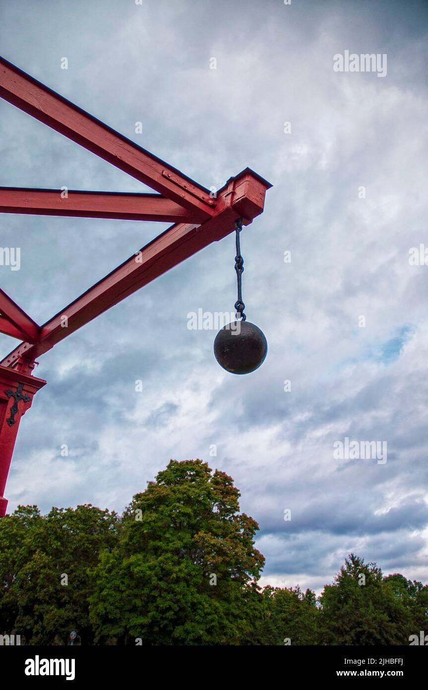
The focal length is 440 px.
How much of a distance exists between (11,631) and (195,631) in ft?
56.8

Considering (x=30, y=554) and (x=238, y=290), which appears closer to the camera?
(x=238, y=290)

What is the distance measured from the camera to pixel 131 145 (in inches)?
148

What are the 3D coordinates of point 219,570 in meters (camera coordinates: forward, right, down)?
(20.09, 0.27, 10.34)

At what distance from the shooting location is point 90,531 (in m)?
28.6

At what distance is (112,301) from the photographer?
555 cm

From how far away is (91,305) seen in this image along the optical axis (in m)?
5.66

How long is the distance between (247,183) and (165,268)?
1.44 metres

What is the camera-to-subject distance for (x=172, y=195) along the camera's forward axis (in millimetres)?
3795

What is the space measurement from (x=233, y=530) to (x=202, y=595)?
10.9 ft

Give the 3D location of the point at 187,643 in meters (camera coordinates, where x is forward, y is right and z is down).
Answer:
(18.33, -1.10, 12.50)

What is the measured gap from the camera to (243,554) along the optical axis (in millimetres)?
20141

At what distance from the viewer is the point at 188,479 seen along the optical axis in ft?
77.9

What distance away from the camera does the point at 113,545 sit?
92.7 feet

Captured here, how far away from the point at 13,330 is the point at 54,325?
0.72 metres

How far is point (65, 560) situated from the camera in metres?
26.6

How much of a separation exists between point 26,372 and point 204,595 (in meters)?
16.4

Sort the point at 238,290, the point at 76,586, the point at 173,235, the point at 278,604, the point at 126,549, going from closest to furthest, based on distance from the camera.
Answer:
1. the point at 238,290
2. the point at 173,235
3. the point at 126,549
4. the point at 76,586
5. the point at 278,604

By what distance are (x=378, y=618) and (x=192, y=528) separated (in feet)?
37.6

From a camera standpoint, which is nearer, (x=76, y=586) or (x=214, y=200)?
(x=214, y=200)

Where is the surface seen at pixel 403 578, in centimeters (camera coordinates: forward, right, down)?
(6275, 2726, 3341)

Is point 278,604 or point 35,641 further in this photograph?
point 278,604
